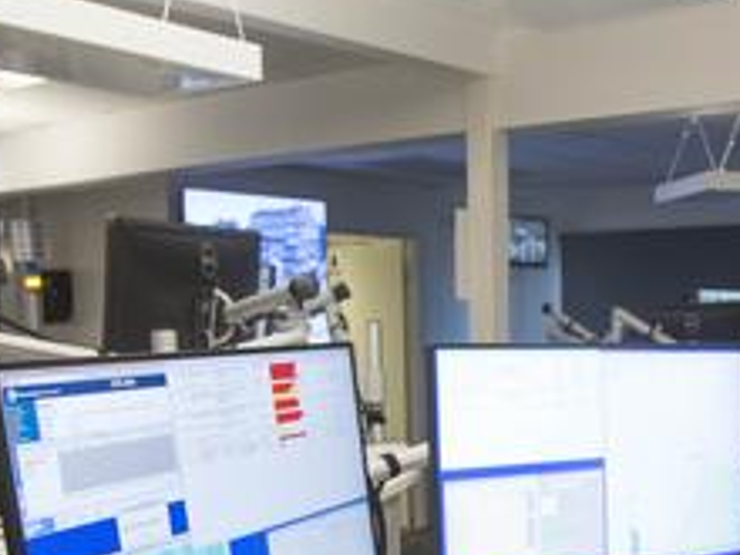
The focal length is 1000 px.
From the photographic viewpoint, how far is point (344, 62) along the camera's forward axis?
5.02 meters

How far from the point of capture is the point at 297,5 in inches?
154

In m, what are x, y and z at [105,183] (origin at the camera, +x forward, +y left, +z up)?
(6.69, 1.55, 0.54)

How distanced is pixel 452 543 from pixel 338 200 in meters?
6.65

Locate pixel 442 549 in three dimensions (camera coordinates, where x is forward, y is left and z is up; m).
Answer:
(1.40, -0.11, -0.39)

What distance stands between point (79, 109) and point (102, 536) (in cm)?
566

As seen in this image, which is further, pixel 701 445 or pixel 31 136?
pixel 31 136

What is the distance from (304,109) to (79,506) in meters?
4.43

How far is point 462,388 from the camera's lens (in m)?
1.42

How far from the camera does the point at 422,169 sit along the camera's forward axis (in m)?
7.84

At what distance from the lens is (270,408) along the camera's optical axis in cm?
118

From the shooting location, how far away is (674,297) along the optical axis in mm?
8780

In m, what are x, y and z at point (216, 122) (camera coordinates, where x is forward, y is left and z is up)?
(5.75, 0.76, 0.80)

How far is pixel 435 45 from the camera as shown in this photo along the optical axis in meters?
4.28

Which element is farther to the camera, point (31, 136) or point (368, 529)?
point (31, 136)

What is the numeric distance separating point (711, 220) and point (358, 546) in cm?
794

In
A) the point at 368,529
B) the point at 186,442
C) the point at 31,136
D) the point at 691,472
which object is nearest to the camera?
the point at 186,442

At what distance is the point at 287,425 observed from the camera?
1197 millimetres

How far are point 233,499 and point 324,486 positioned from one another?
0.16 metres

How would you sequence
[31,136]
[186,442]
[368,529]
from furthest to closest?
[31,136] → [368,529] → [186,442]

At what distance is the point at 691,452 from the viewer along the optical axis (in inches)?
61.7

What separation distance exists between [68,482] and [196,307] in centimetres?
148
